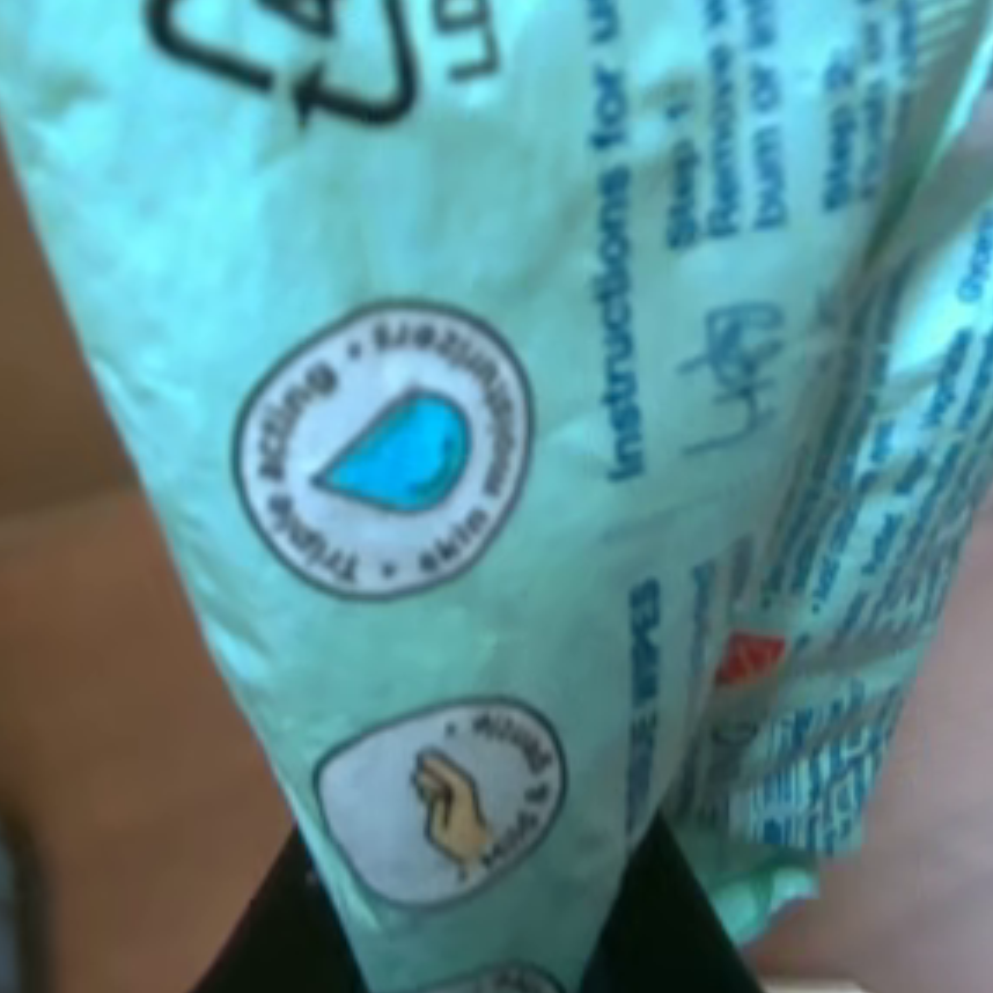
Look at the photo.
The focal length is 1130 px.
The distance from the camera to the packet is 2.0 inches.
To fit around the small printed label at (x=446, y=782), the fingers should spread 0.5 inches.
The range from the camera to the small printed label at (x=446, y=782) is 2.4 inches.
